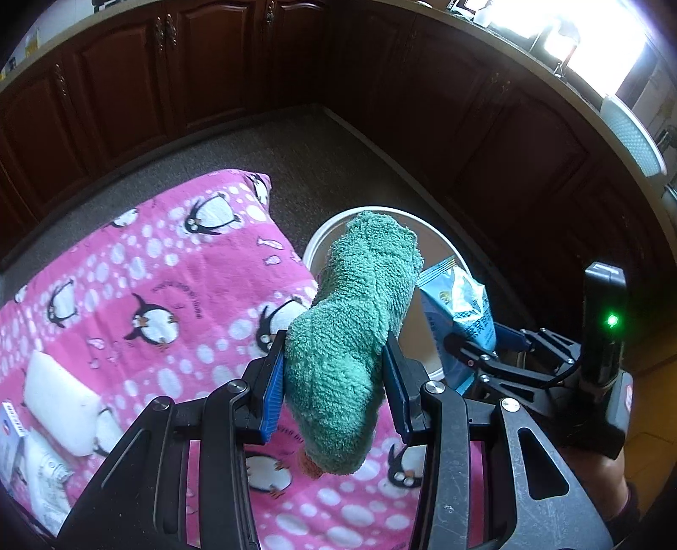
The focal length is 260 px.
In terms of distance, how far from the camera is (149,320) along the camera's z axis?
0.565 ft

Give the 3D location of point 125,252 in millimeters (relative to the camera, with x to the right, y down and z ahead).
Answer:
(-202, -24, 191)

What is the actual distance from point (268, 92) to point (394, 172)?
2.404 ft

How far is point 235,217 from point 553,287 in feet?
3.489

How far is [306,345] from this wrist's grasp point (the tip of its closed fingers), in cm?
3.3

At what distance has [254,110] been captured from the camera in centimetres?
104.4

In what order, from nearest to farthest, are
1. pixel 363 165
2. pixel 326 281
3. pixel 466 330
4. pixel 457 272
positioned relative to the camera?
pixel 326 281 → pixel 466 330 → pixel 457 272 → pixel 363 165

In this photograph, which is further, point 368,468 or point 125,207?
point 125,207

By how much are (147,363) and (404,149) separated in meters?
1.162

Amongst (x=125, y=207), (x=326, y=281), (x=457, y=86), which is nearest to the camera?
(x=326, y=281)

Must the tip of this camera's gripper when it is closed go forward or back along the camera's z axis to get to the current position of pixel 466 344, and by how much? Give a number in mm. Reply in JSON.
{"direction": "forward", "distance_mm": 54}

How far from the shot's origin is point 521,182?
67.8 cm

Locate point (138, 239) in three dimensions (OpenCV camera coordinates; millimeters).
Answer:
(-192, -37, 200)

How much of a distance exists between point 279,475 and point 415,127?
44.93 inches

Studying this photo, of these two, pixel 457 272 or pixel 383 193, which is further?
pixel 383 193

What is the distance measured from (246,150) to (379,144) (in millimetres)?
623

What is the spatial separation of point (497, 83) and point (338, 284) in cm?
91.4

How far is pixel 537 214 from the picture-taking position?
684 millimetres

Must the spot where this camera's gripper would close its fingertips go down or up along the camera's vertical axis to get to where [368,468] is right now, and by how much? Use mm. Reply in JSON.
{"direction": "down", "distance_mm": 100}

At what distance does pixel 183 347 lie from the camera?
0.562 feet

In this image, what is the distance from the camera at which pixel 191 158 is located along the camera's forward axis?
0.955 m

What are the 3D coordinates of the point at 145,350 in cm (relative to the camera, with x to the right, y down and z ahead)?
(-15.0, 5.8, 16.1)

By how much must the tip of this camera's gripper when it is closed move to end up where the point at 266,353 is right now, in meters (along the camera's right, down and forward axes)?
(-0.050, 0.022, 0.053)

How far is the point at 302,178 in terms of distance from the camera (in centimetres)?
101.9

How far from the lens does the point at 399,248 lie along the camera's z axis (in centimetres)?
13.2

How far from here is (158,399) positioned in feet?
0.205

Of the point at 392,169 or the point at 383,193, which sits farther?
the point at 392,169
